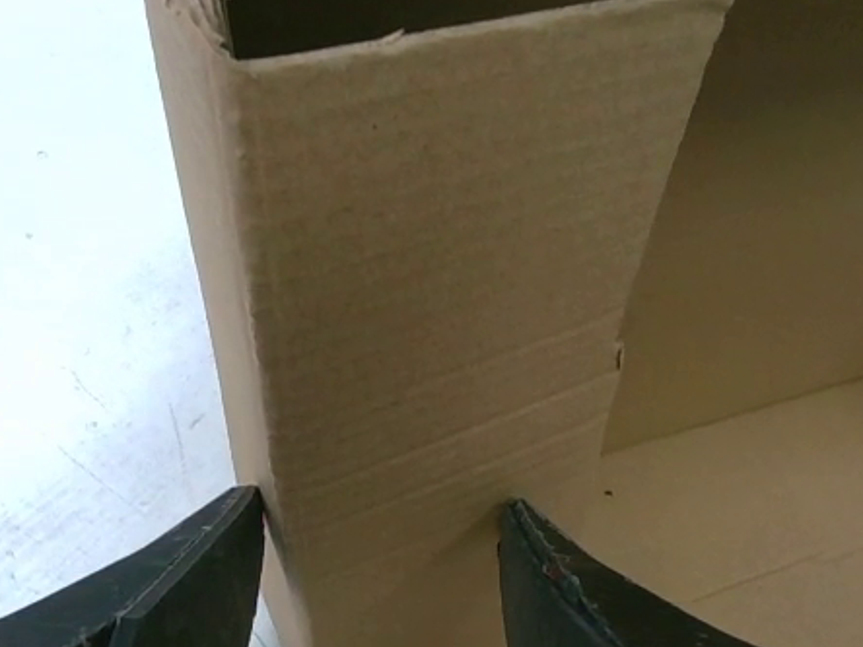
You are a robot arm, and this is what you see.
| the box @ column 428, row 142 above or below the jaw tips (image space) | above |
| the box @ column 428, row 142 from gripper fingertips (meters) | 0.083 |
